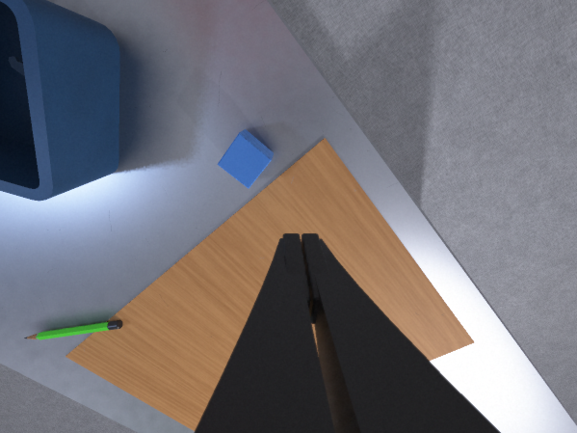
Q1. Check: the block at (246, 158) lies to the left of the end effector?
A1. yes

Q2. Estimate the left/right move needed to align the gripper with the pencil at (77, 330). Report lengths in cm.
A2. 23.8 cm left, roughly.

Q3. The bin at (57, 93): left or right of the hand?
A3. Left, no doubt.

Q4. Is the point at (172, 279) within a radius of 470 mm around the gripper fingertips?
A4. yes

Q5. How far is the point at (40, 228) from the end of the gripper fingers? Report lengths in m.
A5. Around 0.282 m, I'd say.

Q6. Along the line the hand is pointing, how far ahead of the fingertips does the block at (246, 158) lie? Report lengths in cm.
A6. Close to 10.4 cm.

